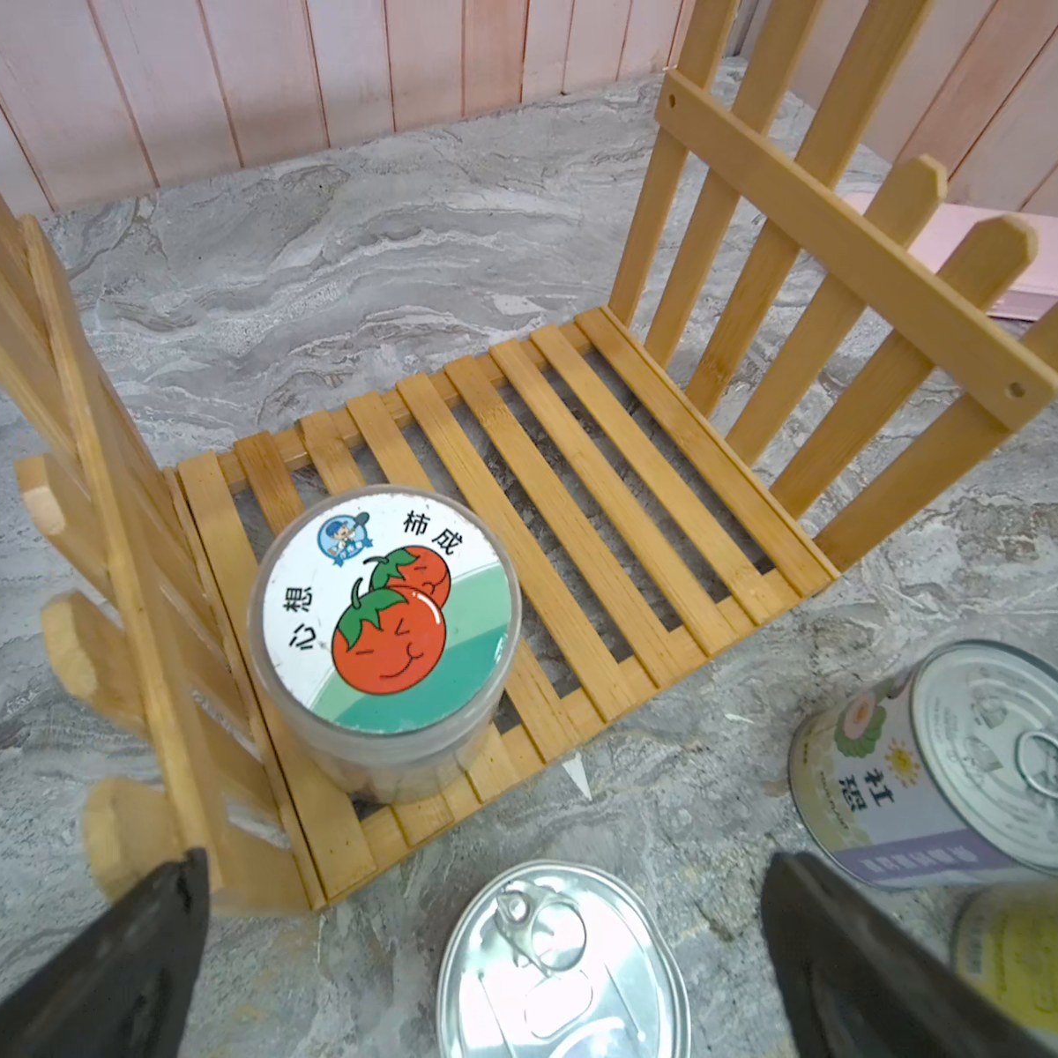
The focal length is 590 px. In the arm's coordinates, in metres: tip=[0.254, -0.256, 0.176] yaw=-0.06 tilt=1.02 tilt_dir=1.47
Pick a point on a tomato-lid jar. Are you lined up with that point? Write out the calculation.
Tomato-lid jar: pixel (385, 607)
Going straight down, the gripper lands at: (456, 908)
Offset right in the image ~ -0.025 m
Offset up in the image ~ 0.071 m
Image right, in the arm's axes = (cos(yaw), sin(yaw)) = (cos(-0.06), sin(-0.06)) = (0.998, -0.060)
Image up, in the arm's axes = (-sin(yaw), cos(yaw)) = (0.060, 0.998)
Move = offset right * image right + offset up * image up = -0.025 * (0.998, -0.060) + 0.071 * (0.060, 0.998) = (-0.021, 0.072) m
Target = tip + move = (0.254, -0.256) + (-0.021, 0.072) = (0.233, -0.184) m
Distance to move = sqrt((-0.021)**2 + 0.072**2) = 0.075 m
Lined up (within 0.02 m)? 0.075 >= 0.02, so no
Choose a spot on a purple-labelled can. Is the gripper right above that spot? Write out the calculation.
Purple-labelled can: pixel (967, 777)
Going straight down, the gripper lands at: (456, 908)
Offset right in the image ~ 0.167 m
Offset up in the image ~ 0.033 m
Image right, in the arm's axes = (cos(yaw), sin(yaw)) = (cos(-0.06), sin(-0.06)) = (0.998, -0.060)
Image up, in the arm's axes = (-sin(yaw), cos(yaw)) = (0.060, 0.998)
Move = offset right * image right + offset up * image up = 0.167 * (0.998, -0.060) + 0.033 * (0.060, 0.998) = (0.169, 0.023) m
Target = tip + move = (0.254, -0.256) + (0.169, 0.023) = (0.423, -0.233) m
Distance to move = sqrt(0.169**2 + 0.023**2) = 0.171 m
Lined up (within 0.02 m)? 0.171 >= 0.02, so no
